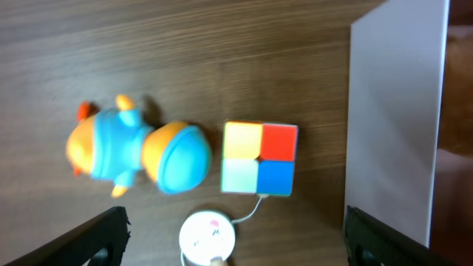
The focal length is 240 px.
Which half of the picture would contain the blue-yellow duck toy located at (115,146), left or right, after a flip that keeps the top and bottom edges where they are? Right.
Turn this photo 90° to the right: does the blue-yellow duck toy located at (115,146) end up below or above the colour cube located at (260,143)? Above.
